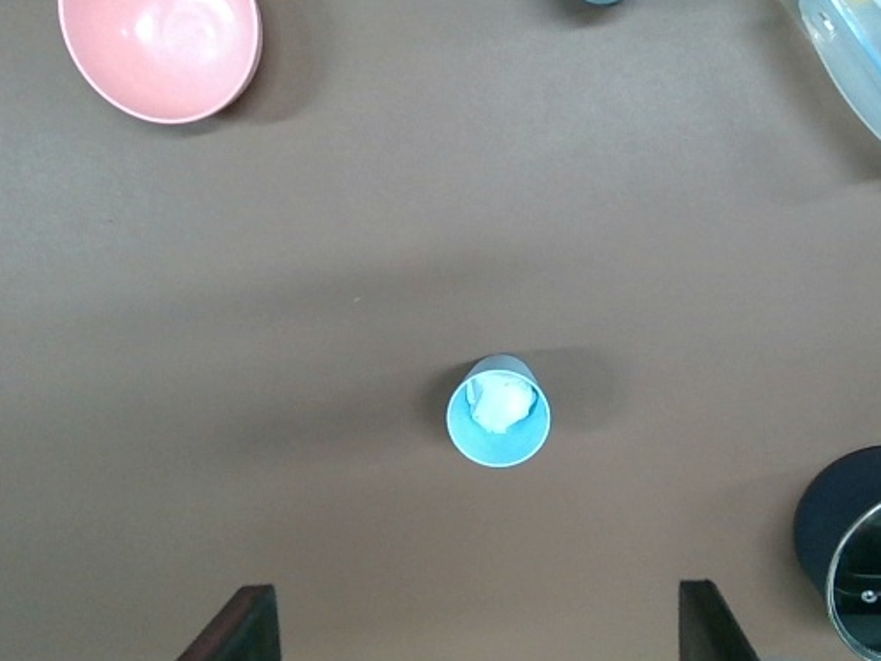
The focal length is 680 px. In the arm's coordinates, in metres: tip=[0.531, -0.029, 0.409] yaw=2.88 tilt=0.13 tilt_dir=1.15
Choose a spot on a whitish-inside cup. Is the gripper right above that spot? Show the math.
Whitish-inside cup: at (499, 415)
Spot straight below the gripper: (517, 295)
Offset right in the picture: about -0.016 m
Offset up in the picture: about -0.096 m
Picture right, in the arm's axes = (cos(yaw), sin(yaw)) = (cos(2.88), sin(2.88)) = (-0.966, 0.259)
Picture up, in the arm's axes = (-sin(yaw), cos(yaw)) = (-0.259, -0.966)
Move = offset right * picture right + offset up * picture up = -0.016 * (-0.966, 0.259) + (-0.096) * (-0.259, -0.966) = (0.040, 0.089) m
Goal = tip + move = (0.531, -0.029) + (0.040, 0.089) = (0.571, 0.060) m
Distance to move = sqrt(0.040^2 + 0.089^2) = 0.098 m
Lined up (within 0.02 m)? 0.098 >= 0.02, so no
